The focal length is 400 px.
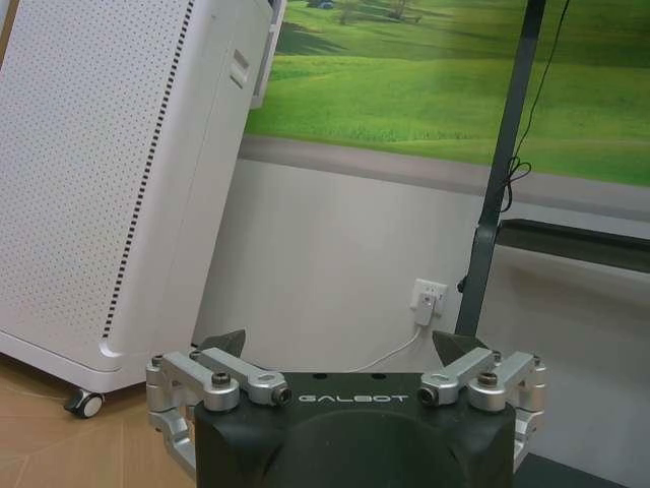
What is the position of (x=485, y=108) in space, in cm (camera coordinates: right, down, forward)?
(44.7, -37.4, 107.1)

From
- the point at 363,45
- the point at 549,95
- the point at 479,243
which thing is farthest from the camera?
the point at 363,45

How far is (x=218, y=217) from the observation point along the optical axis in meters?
1.032

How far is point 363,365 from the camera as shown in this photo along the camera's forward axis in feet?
3.585

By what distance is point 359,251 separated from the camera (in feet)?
3.737

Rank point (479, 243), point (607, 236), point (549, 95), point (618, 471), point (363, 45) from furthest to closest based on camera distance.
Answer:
1. point (363, 45)
2. point (549, 95)
3. point (618, 471)
4. point (479, 243)
5. point (607, 236)

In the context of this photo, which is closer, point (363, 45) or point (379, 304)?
point (379, 304)

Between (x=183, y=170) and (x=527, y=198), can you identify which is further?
(x=527, y=198)

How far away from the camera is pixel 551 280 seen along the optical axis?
3.222 feet

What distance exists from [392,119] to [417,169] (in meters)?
0.168

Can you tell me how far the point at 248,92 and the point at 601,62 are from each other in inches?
35.47

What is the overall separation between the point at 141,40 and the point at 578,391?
1.270 metres

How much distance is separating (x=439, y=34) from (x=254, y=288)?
3.023 ft

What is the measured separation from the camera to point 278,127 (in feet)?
4.118

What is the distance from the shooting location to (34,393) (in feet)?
2.719

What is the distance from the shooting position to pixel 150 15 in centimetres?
82.6

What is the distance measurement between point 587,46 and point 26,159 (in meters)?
1.396

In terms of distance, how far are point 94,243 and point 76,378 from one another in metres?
0.272

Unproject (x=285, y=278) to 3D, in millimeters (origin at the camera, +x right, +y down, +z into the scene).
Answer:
(-105, 96, 1201)

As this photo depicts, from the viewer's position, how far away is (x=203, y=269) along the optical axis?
3.334 feet

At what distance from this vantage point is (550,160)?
3.312 ft

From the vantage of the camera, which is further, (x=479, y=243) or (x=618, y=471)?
(x=618, y=471)

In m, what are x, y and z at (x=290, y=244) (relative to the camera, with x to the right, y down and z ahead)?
(-0.090, -0.005, 1.207)
